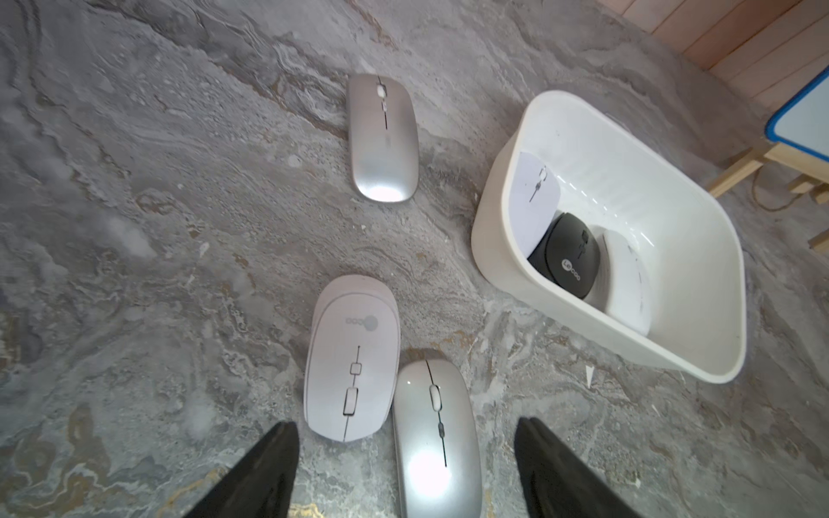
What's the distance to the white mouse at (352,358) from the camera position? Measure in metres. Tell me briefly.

Estimated at 0.175 m.

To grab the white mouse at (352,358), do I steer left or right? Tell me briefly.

It's left for the white mouse at (352,358).

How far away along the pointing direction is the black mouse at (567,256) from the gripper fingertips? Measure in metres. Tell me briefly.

I'd say 0.156 m.

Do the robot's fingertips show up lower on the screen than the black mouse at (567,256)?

Yes.

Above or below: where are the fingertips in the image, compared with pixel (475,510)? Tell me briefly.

The fingertips appear above pixel (475,510) in the image.

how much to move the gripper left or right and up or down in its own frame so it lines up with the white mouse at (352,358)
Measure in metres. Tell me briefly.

It's 0.033 m left and 0.038 m down.

